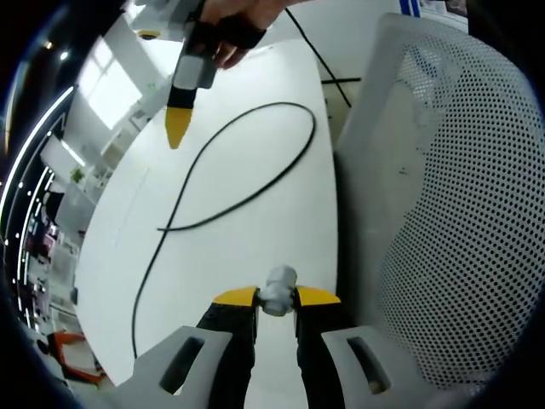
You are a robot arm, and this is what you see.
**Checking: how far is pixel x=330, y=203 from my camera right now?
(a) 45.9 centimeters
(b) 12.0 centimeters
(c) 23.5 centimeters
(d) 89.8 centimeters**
c

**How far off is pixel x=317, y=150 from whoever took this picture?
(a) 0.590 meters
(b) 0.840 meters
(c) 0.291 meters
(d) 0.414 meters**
c

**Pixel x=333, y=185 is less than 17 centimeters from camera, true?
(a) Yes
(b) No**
b

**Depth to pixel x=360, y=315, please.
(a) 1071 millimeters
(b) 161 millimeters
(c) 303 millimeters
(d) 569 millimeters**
b

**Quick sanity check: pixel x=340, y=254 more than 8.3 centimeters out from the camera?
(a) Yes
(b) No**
a

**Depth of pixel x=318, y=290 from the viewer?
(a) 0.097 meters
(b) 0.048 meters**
a

